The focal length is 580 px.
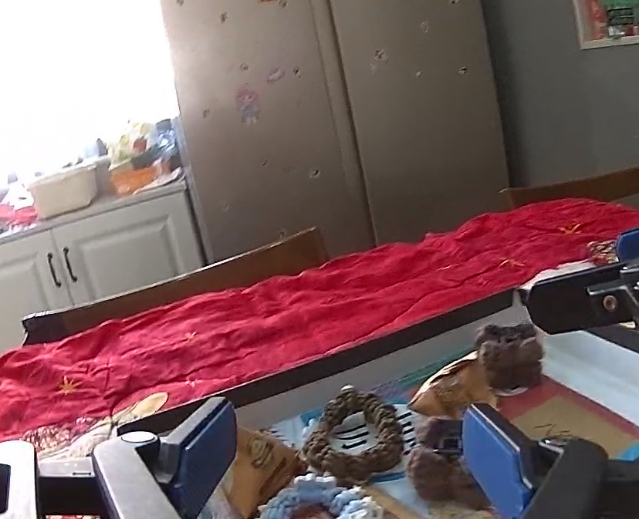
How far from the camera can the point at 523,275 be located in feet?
1.814

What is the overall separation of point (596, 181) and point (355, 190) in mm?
743

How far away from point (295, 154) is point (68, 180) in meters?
0.833

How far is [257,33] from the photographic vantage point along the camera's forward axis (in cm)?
140.7

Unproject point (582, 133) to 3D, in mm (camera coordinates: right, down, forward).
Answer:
(705, -347, 1413)

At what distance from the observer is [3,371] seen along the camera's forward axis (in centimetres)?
56.0

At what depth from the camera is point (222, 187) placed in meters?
1.475

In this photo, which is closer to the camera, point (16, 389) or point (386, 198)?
point (16, 389)

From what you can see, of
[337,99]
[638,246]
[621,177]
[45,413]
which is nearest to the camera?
[638,246]

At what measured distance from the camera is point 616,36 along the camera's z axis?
118.8 cm

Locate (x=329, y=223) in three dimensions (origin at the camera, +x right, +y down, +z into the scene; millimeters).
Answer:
(26, -99, 1564)

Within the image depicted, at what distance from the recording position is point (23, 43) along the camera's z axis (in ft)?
6.432

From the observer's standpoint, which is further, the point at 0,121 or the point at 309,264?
the point at 0,121

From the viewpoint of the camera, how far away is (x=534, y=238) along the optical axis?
0.654 metres

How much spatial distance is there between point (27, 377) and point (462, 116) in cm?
140.1

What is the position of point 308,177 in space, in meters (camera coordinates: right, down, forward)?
(-0.031, -0.218, 1.526)

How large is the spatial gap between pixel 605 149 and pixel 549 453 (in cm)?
146.9

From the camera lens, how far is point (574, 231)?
2.134 ft

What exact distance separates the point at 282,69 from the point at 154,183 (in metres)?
0.664

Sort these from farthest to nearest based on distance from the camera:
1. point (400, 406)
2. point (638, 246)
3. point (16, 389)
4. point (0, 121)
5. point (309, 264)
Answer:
1. point (0, 121)
2. point (309, 264)
3. point (16, 389)
4. point (400, 406)
5. point (638, 246)

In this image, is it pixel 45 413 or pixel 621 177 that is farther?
pixel 621 177

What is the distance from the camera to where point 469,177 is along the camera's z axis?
165.1 cm

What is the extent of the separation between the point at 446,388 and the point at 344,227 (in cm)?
126.0
